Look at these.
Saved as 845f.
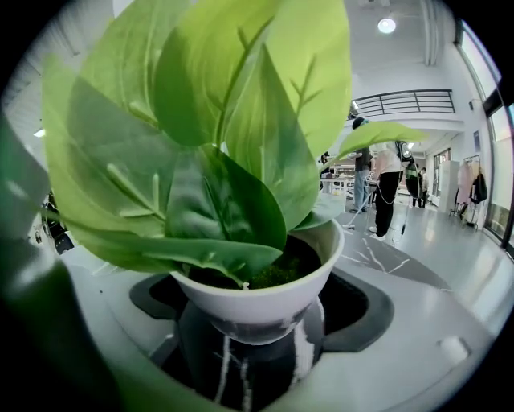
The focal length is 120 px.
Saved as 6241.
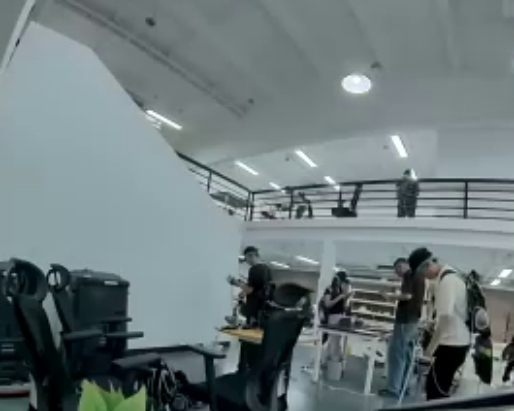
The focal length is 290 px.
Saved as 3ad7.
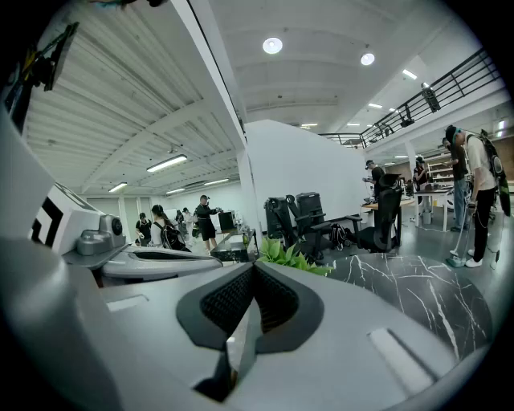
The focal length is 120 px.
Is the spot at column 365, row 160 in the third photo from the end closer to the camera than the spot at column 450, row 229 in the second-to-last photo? yes
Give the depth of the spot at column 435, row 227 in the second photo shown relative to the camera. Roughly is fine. approximately 4.9 meters
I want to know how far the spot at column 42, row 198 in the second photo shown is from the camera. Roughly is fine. approximately 2.7 meters
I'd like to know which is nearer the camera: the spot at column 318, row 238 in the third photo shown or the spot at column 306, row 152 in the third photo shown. the spot at column 318, row 238 in the third photo shown
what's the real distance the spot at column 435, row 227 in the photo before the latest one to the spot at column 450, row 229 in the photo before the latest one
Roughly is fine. approximately 0.3 meters
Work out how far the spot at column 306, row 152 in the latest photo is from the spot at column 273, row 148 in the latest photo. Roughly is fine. approximately 1.0 meters
